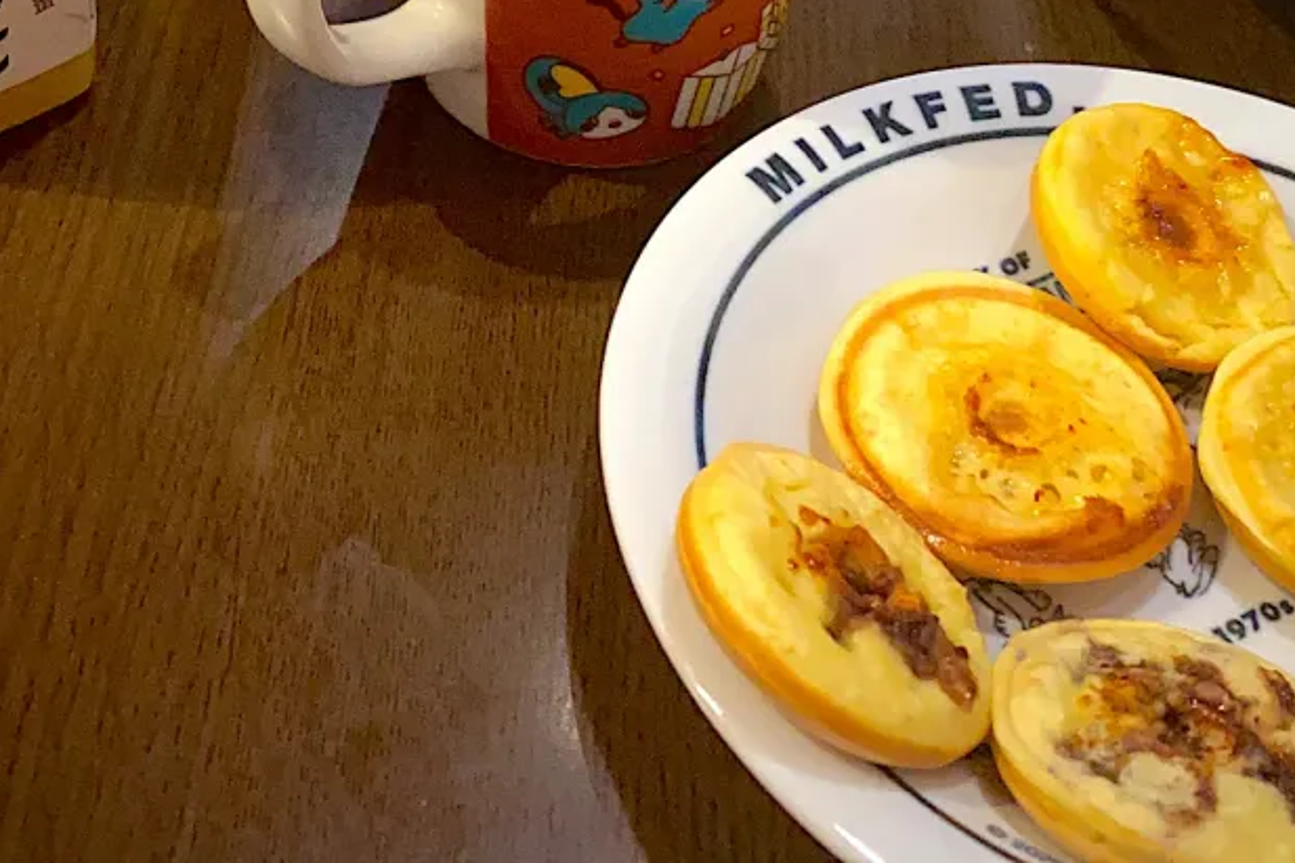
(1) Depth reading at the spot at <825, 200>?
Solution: ~0.420 metres
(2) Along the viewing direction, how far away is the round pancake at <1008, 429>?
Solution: ~0.391 metres
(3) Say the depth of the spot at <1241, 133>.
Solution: ~0.448 metres
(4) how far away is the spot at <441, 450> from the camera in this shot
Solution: ~0.407 metres
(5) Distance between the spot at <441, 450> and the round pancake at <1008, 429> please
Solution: ~0.088 metres
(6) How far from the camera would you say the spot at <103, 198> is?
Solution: ~0.437 metres
